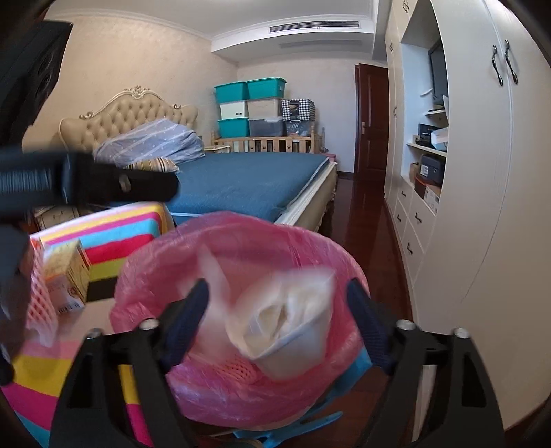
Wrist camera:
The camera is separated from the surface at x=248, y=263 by 0.28 m.
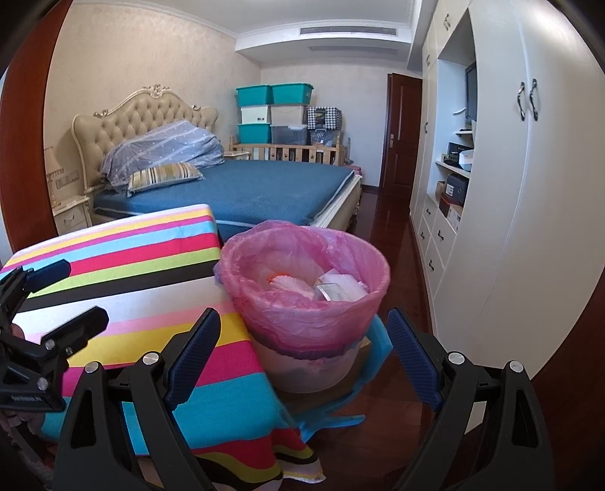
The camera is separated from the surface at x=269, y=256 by 0.40 m.
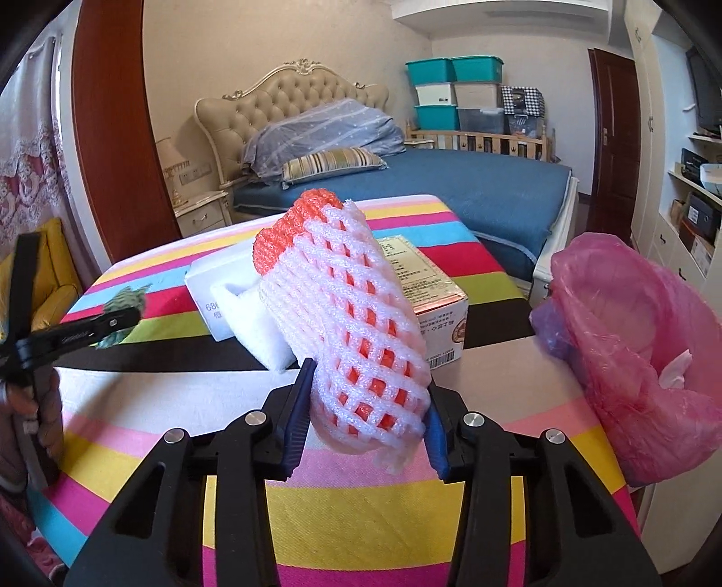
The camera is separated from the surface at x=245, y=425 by 0.07 m.
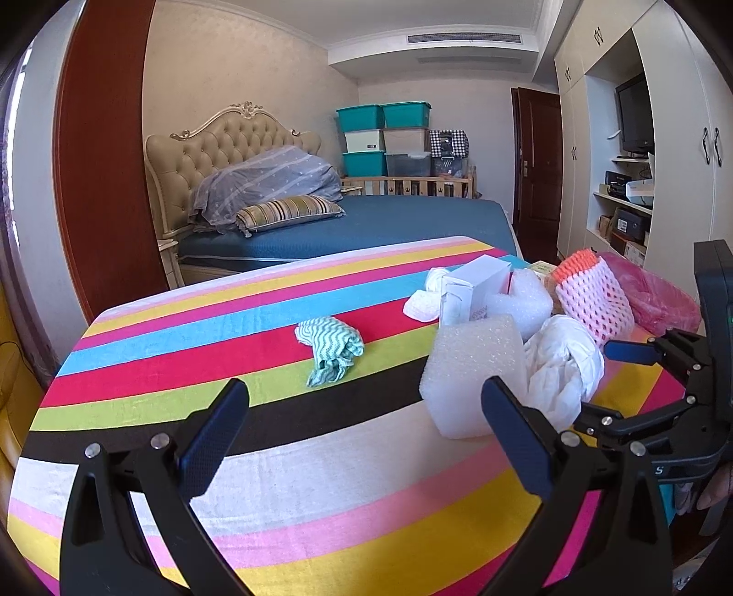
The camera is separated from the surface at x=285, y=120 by 2.41 m.
